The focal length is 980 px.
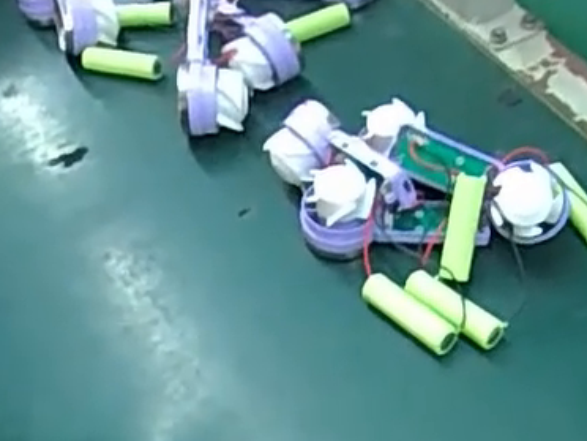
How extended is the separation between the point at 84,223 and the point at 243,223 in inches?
3.67

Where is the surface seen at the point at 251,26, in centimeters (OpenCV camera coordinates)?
(-2.4, -11.5, 59.3)

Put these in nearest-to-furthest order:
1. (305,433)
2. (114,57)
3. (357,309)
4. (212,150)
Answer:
(305,433) → (357,309) → (212,150) → (114,57)

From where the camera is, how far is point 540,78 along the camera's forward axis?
57.3 cm

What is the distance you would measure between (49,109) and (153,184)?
0.114m

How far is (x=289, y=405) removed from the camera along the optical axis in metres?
0.439

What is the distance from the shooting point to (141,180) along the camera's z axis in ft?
1.875

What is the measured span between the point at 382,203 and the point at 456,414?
11.6cm

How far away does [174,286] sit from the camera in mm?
509

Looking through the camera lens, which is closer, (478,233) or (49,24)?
(478,233)

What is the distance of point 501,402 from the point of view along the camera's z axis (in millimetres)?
421

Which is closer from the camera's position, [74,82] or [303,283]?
[303,283]

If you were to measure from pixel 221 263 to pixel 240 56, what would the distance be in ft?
0.438

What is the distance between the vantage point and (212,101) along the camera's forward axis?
56.6 cm

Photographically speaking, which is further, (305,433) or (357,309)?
(357,309)

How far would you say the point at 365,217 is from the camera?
1.584 ft

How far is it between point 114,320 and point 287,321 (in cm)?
8.8

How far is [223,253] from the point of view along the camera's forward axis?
52.1 cm

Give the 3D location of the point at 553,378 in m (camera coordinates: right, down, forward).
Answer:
(0.115, 0.070, 0.424)

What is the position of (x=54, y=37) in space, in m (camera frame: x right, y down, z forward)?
(-0.161, -0.124, 0.687)

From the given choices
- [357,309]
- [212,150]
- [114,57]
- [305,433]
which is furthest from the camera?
[114,57]

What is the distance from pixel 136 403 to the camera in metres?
0.453

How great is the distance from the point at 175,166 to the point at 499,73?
0.197 meters
